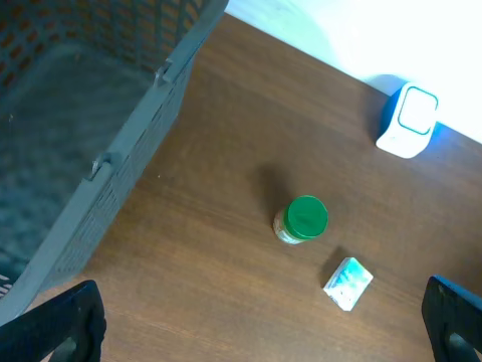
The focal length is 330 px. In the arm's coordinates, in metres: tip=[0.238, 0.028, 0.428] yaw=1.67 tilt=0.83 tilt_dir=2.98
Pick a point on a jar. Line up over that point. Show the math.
Jar: pixel (300, 220)
Going straight down, the gripper lands at: (187, 295)
Offset right in the image ~ 0.156 m
Offset up in the image ~ 0.110 m
Image right, in the arm's axes = (cos(yaw), sin(yaw)) = (cos(1.67), sin(1.67)) = (-0.099, 0.995)
Image up, in the arm's axes = (-sin(yaw), cos(yaw)) = (-0.995, -0.099)
Move = offset right * image right + offset up * image up = 0.156 * (-0.099, 0.995) + 0.110 * (-0.995, -0.099) = (-0.125, 0.144) m
Goal = tip + move = (0.238, 0.028) + (-0.125, 0.144) = (0.113, 0.172) m
Length of the move = sqrt((-0.125)**2 + 0.144**2) = 0.191 m
Already lined up (within 0.02 m)? 0.191 >= 0.02, so no
